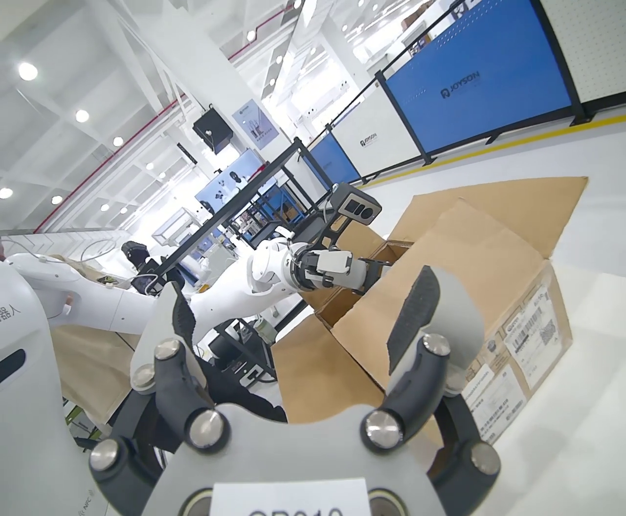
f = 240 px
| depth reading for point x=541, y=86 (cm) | 152.3 |
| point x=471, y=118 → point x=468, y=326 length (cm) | 293.0 |
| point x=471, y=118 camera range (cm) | 212.2 |
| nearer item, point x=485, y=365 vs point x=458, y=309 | point x=458, y=309 |
